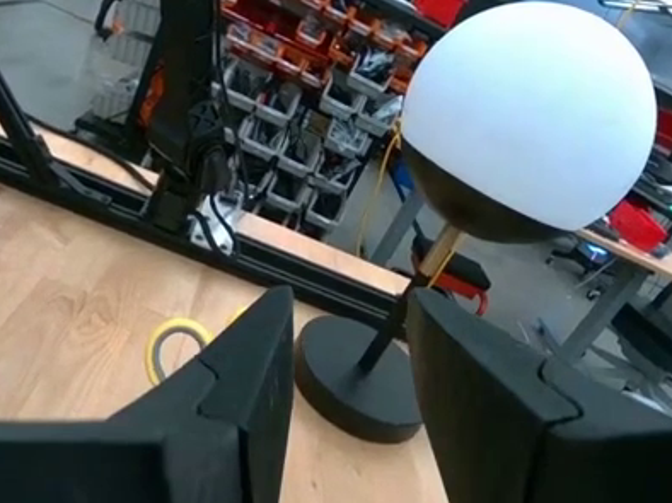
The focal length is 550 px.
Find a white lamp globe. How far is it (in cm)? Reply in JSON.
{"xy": [527, 115], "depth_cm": 39.9}
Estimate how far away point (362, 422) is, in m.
0.497
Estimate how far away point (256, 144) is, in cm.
222.5
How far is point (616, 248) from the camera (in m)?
2.363
